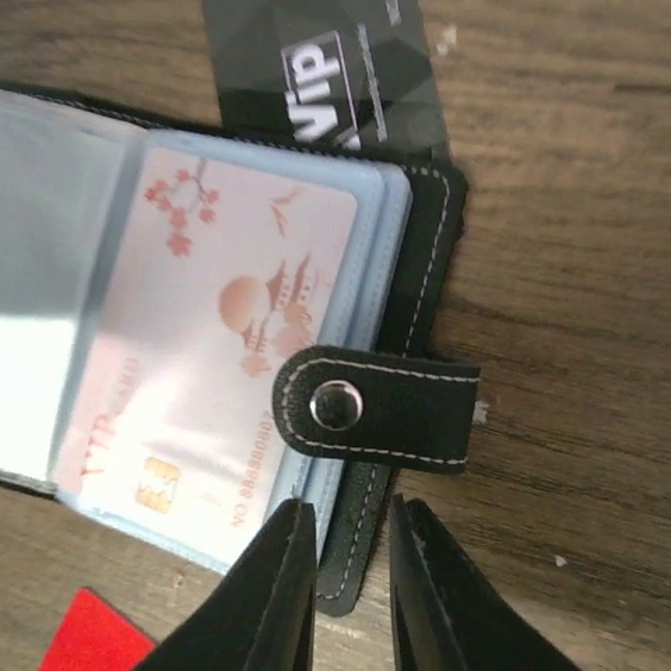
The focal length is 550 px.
**Between the red VIP card at pixel <95, 639> and the snap strap at pixel <347, 404>, which lies closer to the gripper fingers?**
snap strap

**In the direction the gripper is pointing, how far off is the dark grey VIP card at pixel <315, 70>? I need it in metres.**
0.077

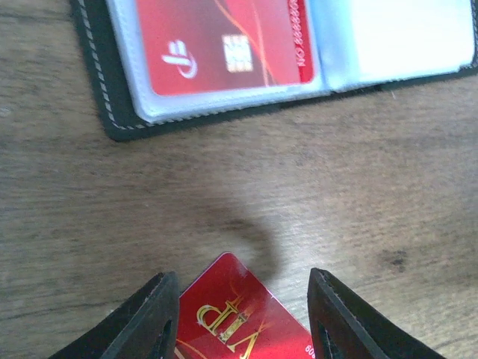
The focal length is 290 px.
**In the direction the gripper is pointing, how far off is the card holder at pixel <369, 45>? I need it in metres.**
0.040

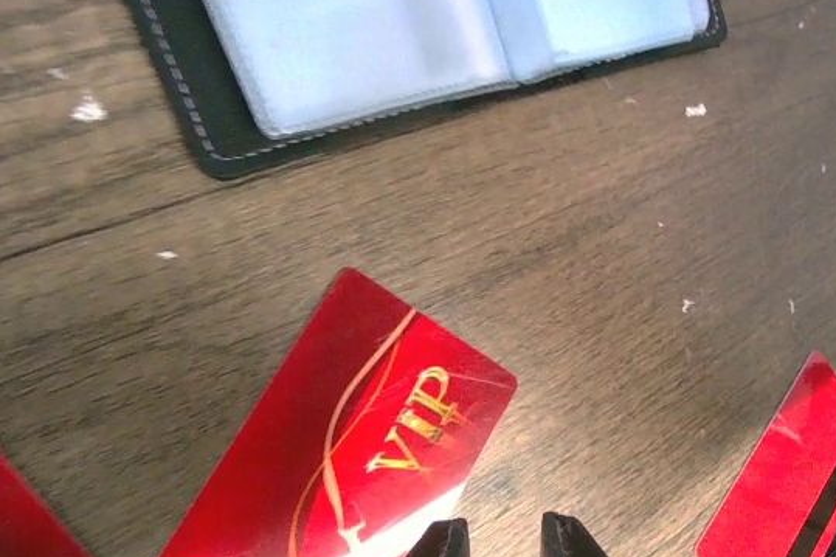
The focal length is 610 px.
**In the direction the gripper is pointing, how far off is the black card holder at pixel <228, 148>? I need it in metres.**
0.058

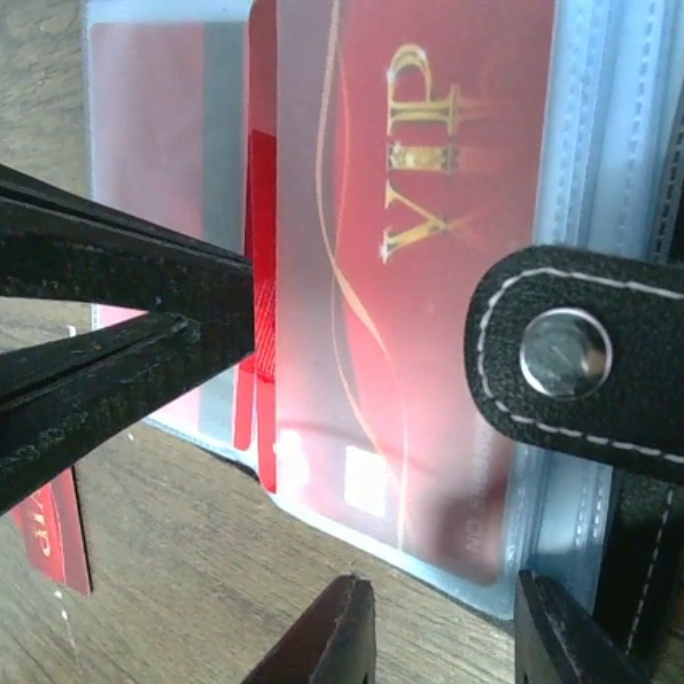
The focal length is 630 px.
**In the direction the gripper is pointing, how far off is the red VIP card at pixel <411, 100>? I need it in metres.**
0.023

